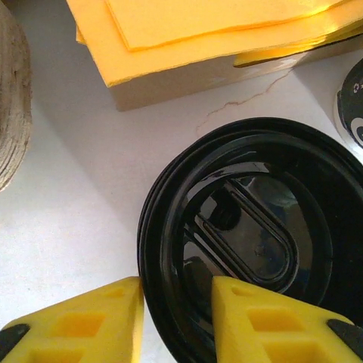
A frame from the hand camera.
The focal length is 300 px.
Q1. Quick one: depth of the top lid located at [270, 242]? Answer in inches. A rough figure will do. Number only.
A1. 5

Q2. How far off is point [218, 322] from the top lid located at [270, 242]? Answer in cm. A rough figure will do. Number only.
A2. 5

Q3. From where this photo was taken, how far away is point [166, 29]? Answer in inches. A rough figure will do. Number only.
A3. 4

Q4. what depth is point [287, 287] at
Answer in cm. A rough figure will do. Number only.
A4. 12

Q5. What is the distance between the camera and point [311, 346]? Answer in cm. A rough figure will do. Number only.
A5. 6

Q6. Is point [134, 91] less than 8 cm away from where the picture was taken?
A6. no

